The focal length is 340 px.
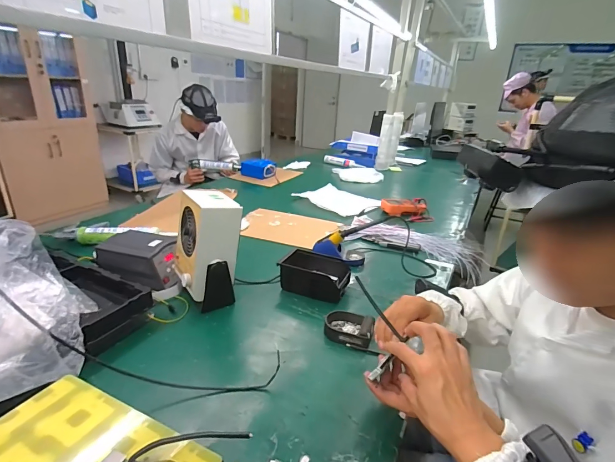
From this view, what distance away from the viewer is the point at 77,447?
1.114ft

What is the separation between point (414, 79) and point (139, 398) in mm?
2474

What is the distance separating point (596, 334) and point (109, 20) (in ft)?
2.88

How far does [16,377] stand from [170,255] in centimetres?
40.4

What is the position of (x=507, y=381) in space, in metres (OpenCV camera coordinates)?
(0.354, 0.266, 0.611)

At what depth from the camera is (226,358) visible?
2.157 feet

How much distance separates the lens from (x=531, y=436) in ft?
1.15

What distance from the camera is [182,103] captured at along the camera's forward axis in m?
1.86

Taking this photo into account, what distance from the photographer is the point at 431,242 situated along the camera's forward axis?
1.19 metres

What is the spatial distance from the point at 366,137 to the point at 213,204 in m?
1.93

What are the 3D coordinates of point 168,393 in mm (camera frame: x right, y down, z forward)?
(-227, 265, 563)

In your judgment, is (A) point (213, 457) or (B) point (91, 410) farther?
(B) point (91, 410)

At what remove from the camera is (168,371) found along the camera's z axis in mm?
615

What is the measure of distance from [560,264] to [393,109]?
1929 millimetres

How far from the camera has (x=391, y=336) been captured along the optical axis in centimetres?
53.2

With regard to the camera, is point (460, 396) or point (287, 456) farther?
point (287, 456)

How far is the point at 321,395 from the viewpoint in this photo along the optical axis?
1.921 ft

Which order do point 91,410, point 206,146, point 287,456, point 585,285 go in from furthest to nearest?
point 206,146 → point 287,456 → point 585,285 → point 91,410

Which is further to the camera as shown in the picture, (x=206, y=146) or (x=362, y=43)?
(x=206, y=146)

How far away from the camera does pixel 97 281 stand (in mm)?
830

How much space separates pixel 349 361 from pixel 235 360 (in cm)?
21.8

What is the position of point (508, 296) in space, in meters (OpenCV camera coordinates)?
(0.394, 0.128, 0.677)

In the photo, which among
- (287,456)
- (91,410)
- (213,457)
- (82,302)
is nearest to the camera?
(213,457)
